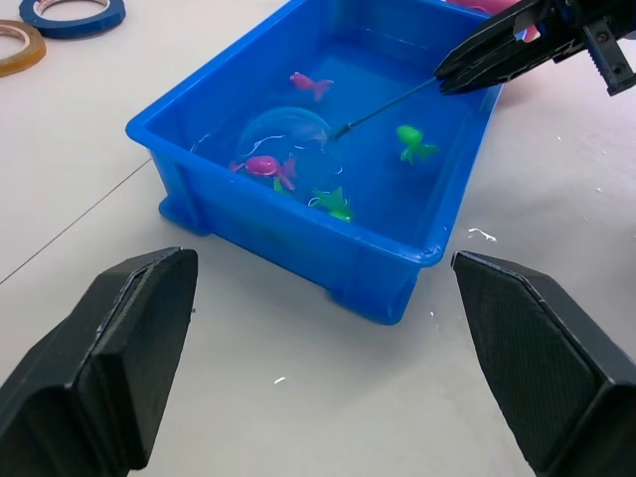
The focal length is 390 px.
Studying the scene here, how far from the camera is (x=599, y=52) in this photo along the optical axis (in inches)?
8.34

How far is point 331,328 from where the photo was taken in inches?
9.28

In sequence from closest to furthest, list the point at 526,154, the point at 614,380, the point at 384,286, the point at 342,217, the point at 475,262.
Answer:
the point at 614,380 < the point at 475,262 < the point at 384,286 < the point at 342,217 < the point at 526,154

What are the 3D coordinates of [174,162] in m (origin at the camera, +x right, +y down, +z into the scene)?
(-0.080, -0.043, 0.220)

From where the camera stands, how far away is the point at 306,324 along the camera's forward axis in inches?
9.31

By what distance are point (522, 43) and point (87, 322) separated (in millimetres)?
272

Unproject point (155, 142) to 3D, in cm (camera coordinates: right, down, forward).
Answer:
(-9.2, -5.4, 22.1)

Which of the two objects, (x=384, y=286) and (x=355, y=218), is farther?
(x=355, y=218)

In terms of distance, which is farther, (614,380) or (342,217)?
(342,217)

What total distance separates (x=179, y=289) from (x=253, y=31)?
27.2 cm

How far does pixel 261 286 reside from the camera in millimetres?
250

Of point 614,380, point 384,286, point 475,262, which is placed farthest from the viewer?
point 384,286

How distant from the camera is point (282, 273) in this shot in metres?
0.257

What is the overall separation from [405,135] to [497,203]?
9.0cm

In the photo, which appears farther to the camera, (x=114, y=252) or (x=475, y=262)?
(x=114, y=252)

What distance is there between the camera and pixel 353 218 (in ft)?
0.899

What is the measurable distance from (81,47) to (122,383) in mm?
497

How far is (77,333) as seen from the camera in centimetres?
5.8

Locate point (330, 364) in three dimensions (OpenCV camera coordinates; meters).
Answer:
(0.008, 0.072, 0.223)

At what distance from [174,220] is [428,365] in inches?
7.56

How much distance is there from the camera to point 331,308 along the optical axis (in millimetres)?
243

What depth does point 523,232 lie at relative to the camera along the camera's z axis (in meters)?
0.291

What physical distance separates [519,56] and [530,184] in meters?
0.124
